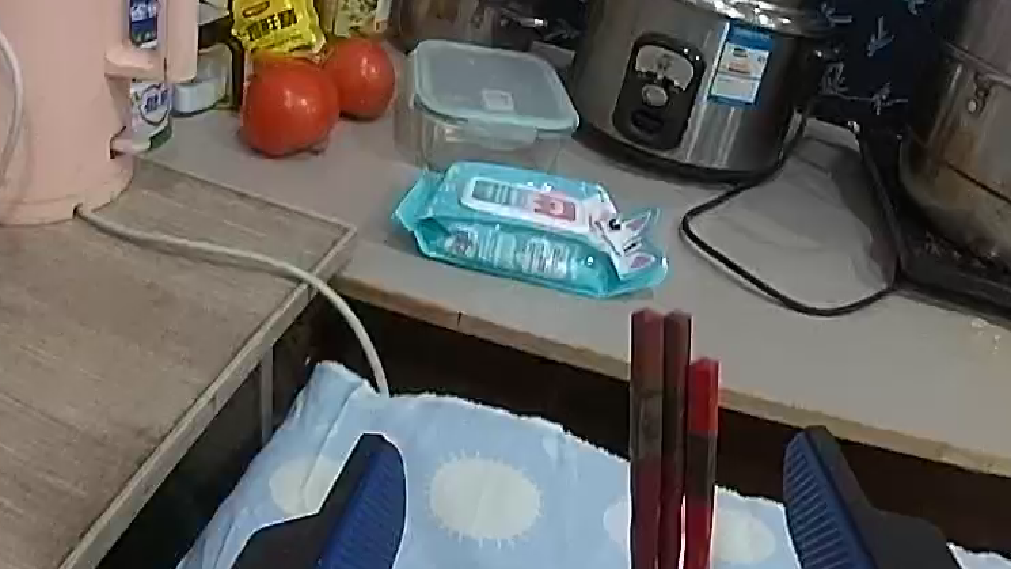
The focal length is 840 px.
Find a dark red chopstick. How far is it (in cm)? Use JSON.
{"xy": [704, 376], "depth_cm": 21.2}
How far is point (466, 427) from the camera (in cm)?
48.0
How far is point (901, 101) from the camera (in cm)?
107.5
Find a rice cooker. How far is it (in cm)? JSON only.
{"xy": [696, 69], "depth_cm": 76.2}
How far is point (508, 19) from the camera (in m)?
0.933
